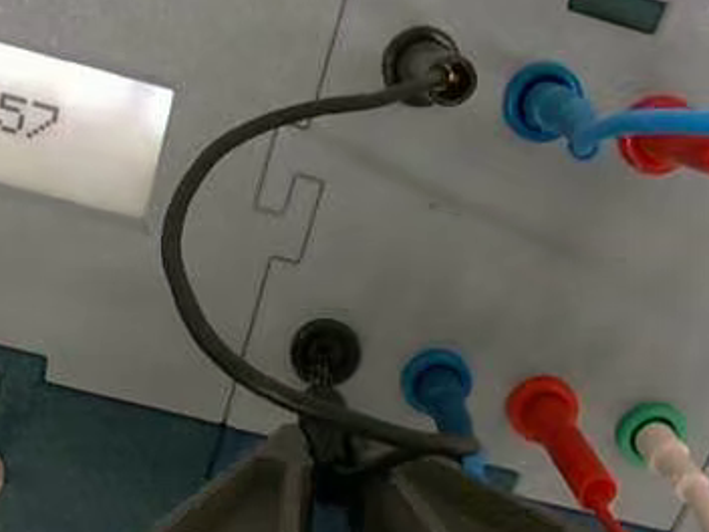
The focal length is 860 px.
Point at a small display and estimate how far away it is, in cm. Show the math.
Pixel: (15, 117)
Opposite edges: (4, 182), (39, 53)
Apparent span = √((39 − 4)² + (182 − 53)²) = 134 px
Physical span ≈ 2.4 cm
Depth = focal length × physical span ÷ apparent span = 860 × 2.4 ÷ 134 = 15.4 cm
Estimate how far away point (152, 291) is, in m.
0.165
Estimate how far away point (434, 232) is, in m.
0.161
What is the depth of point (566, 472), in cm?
15.0
